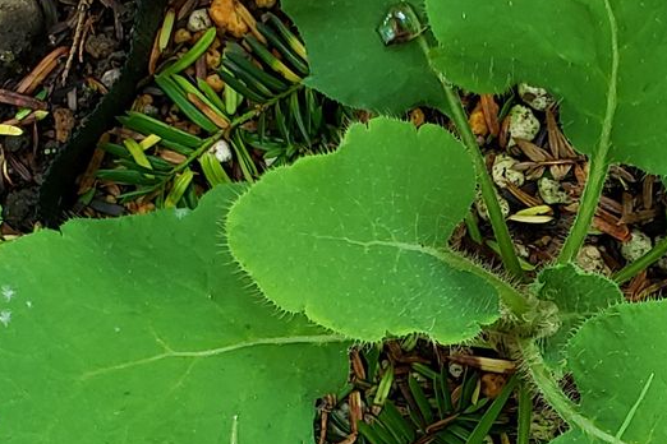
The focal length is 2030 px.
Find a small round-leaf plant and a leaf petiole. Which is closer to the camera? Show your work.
Small round-leaf plant: pixel (390, 259), depth ≈ 41.6 cm
Leaf petiole: pixel (482, 176), depth ≈ 45.8 cm
Compare the depths: 41.6 < 45.8
Closer to the camera: small round-leaf plant
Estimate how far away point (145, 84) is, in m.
0.497
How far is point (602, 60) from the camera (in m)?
0.440
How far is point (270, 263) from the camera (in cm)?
39.2
